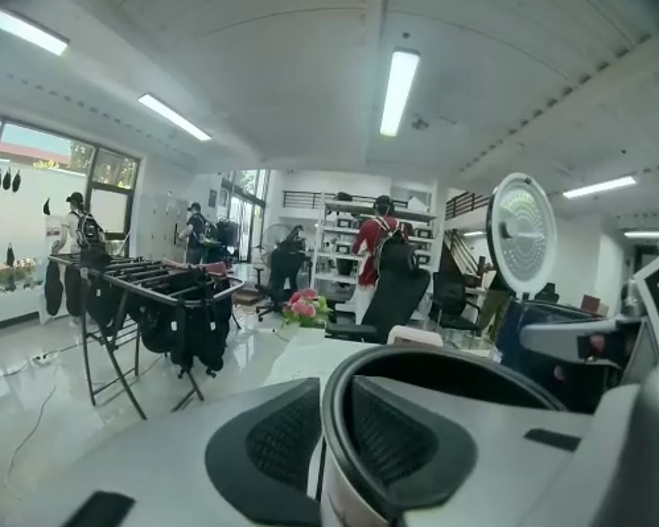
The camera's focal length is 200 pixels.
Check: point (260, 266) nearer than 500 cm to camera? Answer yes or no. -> Yes
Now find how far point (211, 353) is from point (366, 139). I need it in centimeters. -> Around 317.9 cm
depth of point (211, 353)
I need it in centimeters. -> Around 61.2 cm
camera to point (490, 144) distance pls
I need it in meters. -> Around 2.183 m
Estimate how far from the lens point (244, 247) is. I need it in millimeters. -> Around 4471 mm
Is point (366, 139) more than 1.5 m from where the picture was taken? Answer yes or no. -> Yes
